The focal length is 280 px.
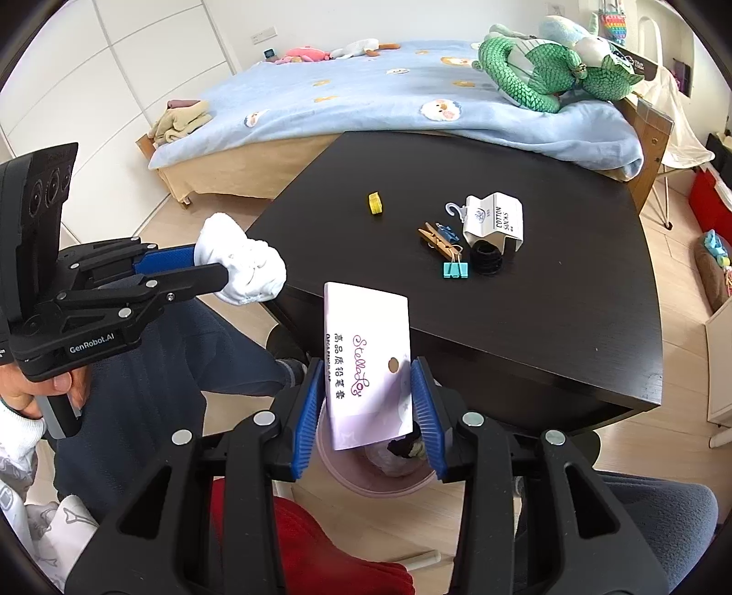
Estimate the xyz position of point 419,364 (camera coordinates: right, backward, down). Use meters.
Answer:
(0.022, -0.111, 0.028)

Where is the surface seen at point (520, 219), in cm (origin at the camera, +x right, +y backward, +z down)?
(17.3, -27.2, -8.6)

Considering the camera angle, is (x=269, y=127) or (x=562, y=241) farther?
(x=269, y=127)

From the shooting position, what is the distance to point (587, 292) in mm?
235

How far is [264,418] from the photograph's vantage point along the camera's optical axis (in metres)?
0.08

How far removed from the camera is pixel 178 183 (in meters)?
1.10

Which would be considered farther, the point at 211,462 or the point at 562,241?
the point at 562,241

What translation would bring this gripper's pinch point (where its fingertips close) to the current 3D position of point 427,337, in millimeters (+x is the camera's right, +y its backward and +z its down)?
(58, -131, 2)

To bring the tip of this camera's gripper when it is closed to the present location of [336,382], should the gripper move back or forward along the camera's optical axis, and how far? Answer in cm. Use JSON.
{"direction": "back", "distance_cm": 3.1}

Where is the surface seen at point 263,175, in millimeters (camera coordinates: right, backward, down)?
(-327, -802, -390)

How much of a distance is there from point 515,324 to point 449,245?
11.0cm

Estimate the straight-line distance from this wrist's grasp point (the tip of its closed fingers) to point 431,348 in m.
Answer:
0.16

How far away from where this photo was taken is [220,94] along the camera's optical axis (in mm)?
1044

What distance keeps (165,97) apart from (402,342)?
2.24 m

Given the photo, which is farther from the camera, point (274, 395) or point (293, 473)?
point (274, 395)

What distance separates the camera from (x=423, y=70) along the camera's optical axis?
2.389 ft

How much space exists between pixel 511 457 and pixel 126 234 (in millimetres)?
2116

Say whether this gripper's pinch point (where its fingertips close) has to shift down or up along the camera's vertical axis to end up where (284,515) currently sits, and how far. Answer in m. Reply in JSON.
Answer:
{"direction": "down", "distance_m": 0.221}

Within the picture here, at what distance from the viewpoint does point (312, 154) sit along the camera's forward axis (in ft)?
2.13

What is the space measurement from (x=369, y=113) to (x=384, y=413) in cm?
59.3

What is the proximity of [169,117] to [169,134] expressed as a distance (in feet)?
0.28

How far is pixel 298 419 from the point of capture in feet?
0.26

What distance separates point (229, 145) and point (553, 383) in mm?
976

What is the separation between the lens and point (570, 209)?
0.30 meters

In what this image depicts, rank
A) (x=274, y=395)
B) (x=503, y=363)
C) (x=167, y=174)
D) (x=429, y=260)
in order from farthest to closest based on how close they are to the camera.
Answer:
1. (x=167, y=174)
2. (x=274, y=395)
3. (x=429, y=260)
4. (x=503, y=363)

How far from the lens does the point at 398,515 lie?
450 mm

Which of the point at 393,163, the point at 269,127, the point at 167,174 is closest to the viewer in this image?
the point at 393,163
